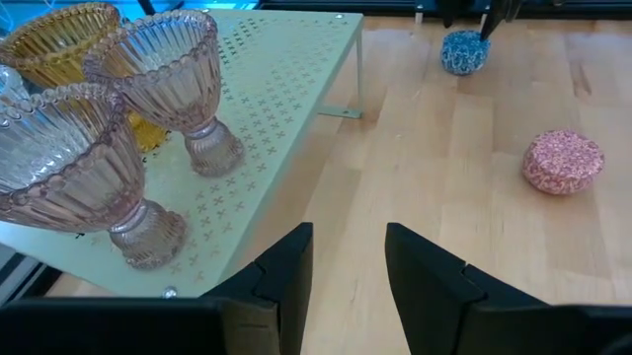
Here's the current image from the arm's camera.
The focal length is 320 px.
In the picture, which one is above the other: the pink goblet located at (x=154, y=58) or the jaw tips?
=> The pink goblet located at (x=154, y=58).
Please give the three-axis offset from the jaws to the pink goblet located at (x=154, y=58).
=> 11.1 cm to the left, 5.9 cm up, 11.0 cm forward.
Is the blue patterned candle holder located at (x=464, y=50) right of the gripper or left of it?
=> Right.
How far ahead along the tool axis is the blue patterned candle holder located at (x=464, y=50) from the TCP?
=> 37.4 cm.
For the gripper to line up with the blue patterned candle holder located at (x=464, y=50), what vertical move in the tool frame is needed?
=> 7.4 cm up.
